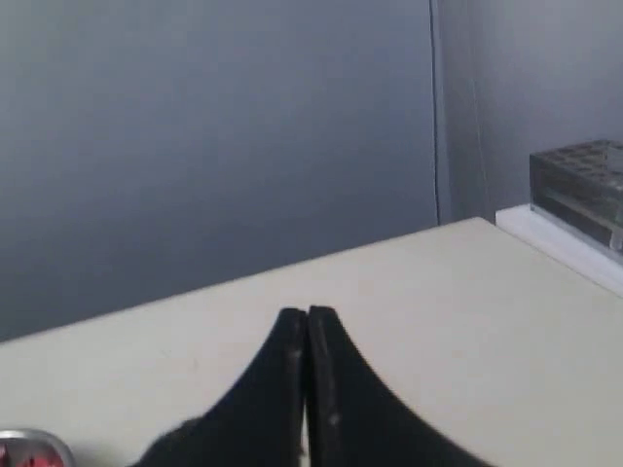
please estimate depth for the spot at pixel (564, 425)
roughly 0.368 metres
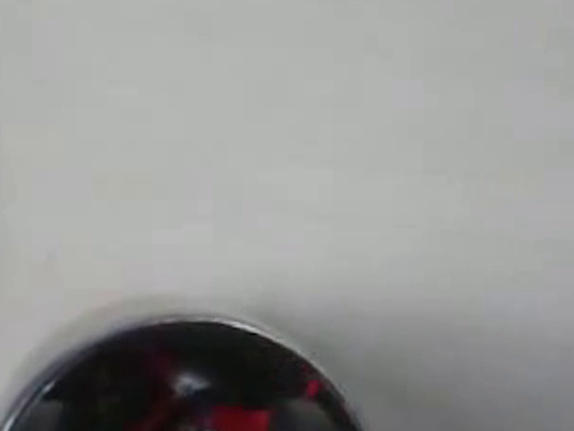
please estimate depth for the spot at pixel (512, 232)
roughly 0.248 metres
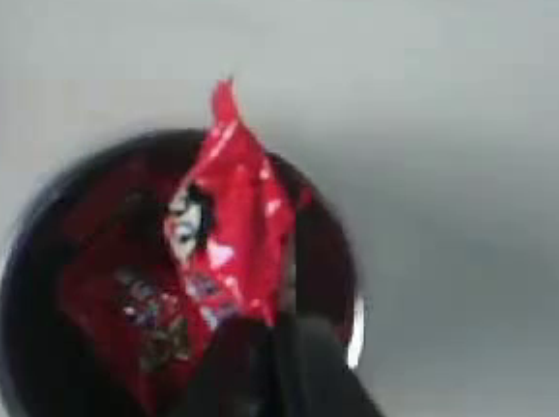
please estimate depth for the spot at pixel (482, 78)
roughly 0.257 metres
